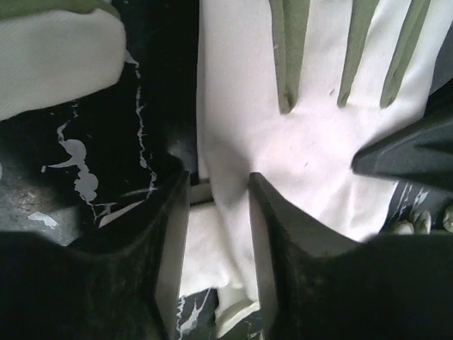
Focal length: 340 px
In this image, the fabric at (304,148) sits on the gripper's right.
Only counting the approach direction, the fabric at (304,148) is forward of the fingertip plane by 2.1 centimetres.
Right now, the glove at (33,47) is 8.9 centimetres from the gripper tips.
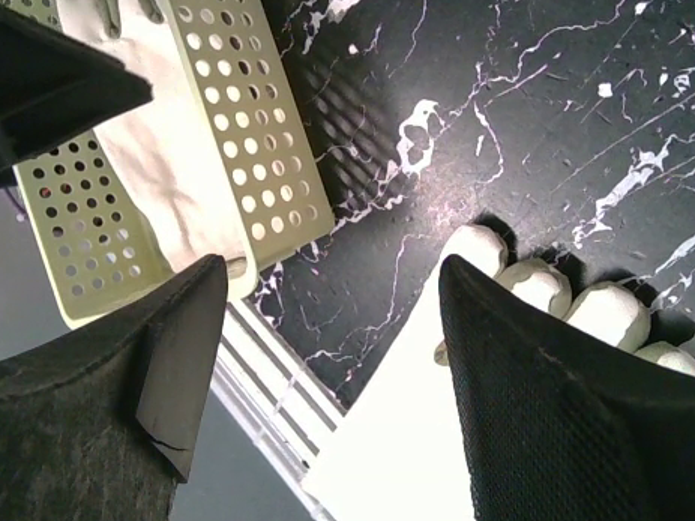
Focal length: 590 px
In this image, the basket at (96,242) sits on the gripper's left.
Only counting the approach direction, the fabric at (159,146) is forward of the fingertip plane by 20.4 centimetres.
